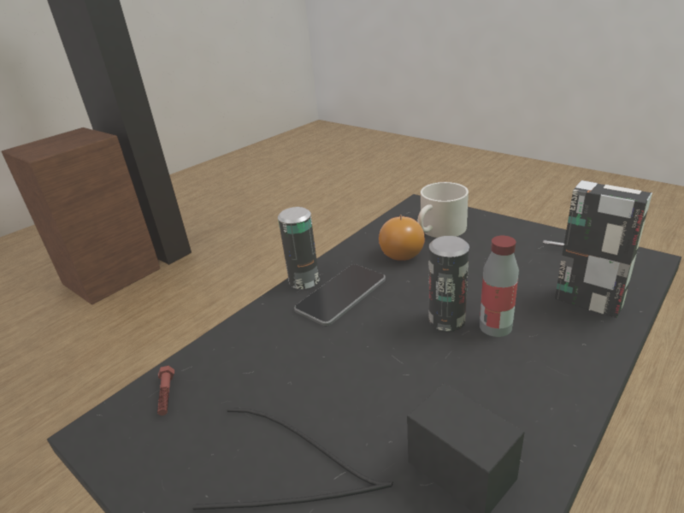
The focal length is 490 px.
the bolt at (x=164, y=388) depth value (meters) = 0.64
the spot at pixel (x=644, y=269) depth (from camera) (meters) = 0.80
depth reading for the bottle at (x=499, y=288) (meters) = 0.65
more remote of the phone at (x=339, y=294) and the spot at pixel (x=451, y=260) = phone at (x=339, y=294)
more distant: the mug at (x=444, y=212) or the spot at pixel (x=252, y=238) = spot at pixel (x=252, y=238)
